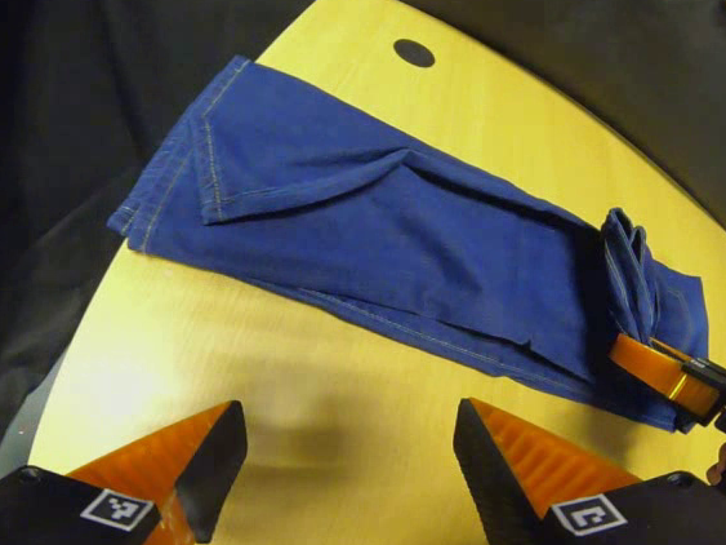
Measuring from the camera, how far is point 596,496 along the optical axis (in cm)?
6.4

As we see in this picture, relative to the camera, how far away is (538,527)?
0.217 ft

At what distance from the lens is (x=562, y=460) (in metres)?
0.09

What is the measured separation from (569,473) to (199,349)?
4.53 inches

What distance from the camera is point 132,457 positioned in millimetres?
87

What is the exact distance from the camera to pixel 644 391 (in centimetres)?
18.5

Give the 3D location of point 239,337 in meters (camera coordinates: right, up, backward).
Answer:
(-0.040, -0.024, -0.128)

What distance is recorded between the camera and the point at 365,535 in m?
0.13

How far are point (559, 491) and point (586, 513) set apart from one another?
0.057 ft

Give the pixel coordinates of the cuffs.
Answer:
(204, 149)

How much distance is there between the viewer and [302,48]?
15.9 cm

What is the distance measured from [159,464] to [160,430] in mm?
20

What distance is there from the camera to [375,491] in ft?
0.44

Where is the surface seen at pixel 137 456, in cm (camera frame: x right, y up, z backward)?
(-5.9, -5.6, -8.7)
